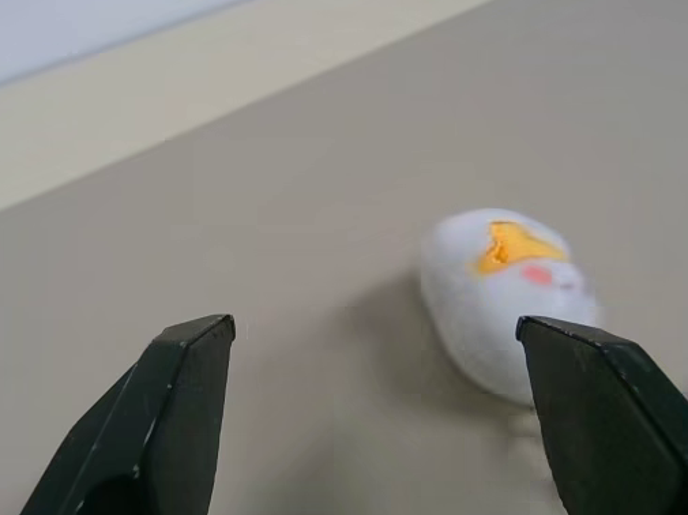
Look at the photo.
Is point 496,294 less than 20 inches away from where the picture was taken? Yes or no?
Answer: yes
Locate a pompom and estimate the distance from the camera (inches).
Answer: 503,299, 6.2 inches
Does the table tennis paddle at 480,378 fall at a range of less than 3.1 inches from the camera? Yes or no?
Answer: not in frame
